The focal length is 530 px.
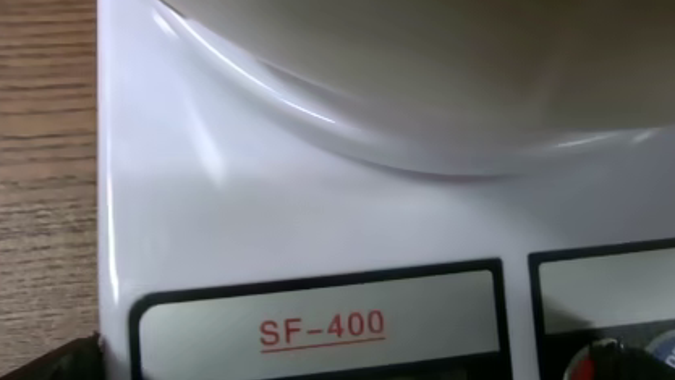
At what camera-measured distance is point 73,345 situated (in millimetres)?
91

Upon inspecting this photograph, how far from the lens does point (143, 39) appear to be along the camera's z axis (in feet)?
0.342

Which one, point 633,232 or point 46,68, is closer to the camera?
point 633,232

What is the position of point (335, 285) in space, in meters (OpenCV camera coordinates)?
(0.000, 0.017, 0.095)

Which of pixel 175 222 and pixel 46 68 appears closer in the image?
pixel 175 222

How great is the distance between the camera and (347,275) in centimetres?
9.5

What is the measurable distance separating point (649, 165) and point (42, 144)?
131 millimetres

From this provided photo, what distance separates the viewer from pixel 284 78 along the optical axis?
0.330 feet

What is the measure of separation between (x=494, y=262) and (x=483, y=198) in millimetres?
12

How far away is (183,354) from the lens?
0.305 ft

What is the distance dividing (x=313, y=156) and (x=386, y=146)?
1.4cm

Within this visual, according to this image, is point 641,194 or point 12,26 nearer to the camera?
point 641,194

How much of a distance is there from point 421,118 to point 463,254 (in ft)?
0.087

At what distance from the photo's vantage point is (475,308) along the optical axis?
0.312 ft

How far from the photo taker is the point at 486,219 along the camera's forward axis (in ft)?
0.318

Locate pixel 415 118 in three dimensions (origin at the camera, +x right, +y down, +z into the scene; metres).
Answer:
(0.015, -0.013, 0.099)

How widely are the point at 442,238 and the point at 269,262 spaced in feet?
0.104

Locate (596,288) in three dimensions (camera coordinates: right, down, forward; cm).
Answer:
(4.9, 1.9, 9.6)

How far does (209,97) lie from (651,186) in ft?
0.286

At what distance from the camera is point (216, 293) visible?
0.309ft

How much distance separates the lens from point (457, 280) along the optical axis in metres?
0.096
